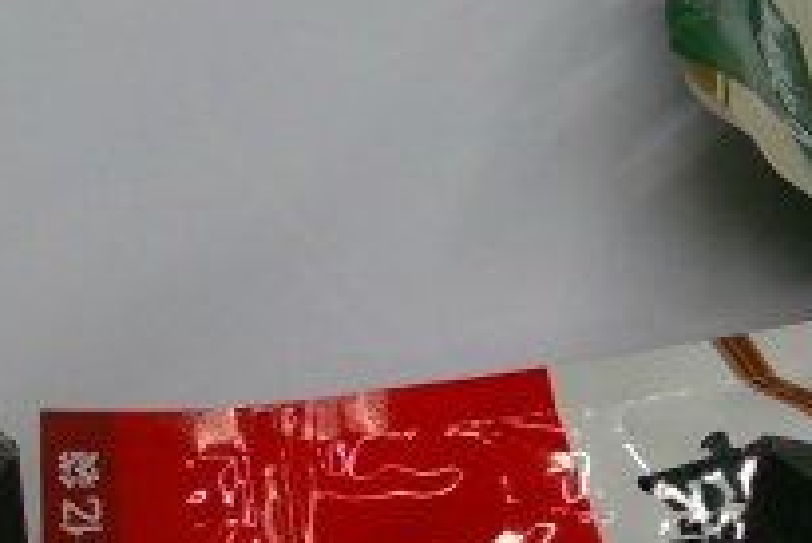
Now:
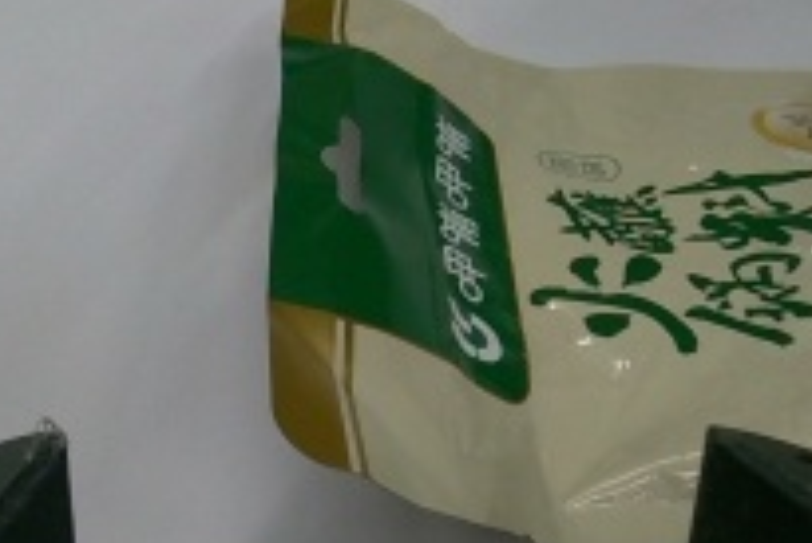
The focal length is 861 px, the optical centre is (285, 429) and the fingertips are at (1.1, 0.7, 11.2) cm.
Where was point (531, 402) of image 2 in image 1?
out of view
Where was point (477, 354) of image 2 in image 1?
[800, 137]
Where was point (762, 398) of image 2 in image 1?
out of view
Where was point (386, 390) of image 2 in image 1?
[751, 122]
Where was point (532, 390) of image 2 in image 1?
out of view
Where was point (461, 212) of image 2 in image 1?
[779, 64]
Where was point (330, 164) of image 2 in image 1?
out of view
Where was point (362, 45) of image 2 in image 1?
out of view
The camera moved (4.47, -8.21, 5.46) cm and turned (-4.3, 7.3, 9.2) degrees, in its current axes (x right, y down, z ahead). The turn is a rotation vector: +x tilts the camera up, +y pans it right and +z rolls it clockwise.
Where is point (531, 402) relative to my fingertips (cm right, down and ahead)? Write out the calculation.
Match in image 1: out of view, so can't triangulate
Estimated depth: about 14.0 cm
Right of the camera = (x - centre x) * depth / focal length = (531 - 285) * 14.0 / 861 = 4.0 cm
Down from the camera = (y - centre y) * depth / focal length = (402 - 429) * 14.0 / 861 = -0.4 cm
Offset = (right, down, depth) - fingertips = (4.0, -0.4, 14.0) - (1.1, 0.7, 11.2) = (2.9, -1.1, 2.8) cm
Between the fingers? no
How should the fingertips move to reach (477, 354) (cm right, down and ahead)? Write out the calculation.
Match in image 1: (800, 137)
Lens distortion: small
Without the rotation = (800, 137) rotated by (4.3, -7.3, -9.2) degrees = (619, 15)
Shift in y = 15 - 354 = -339 px
Pixels from centre = 15 - 429 = -414 px
Depth = (focal length * move down - pixels from centre * move ahead) / shift = (861 * (-8.21) - (-414) * 5.46) / (-339) = (-7068.81 - (-2260.44)) / (-339) = -4808.37 / (-339) = 14.2 cm
Right of the camera = (x - centre x) * depth / focal length = (477 - 285) * 14.2 / 861 = 3.2 cm
Down from the camera = (y - centre y) * depth / focal length = (354 - 429) * 14.2 / 861 = -1.2 cm
Offset = (right, down, depth) - fingertips = (3.2, -1.2, 14.2) - (1.1, 0.7, 11.2) = (2.1, -1.9, 3.0) cm
Between the fingers? no
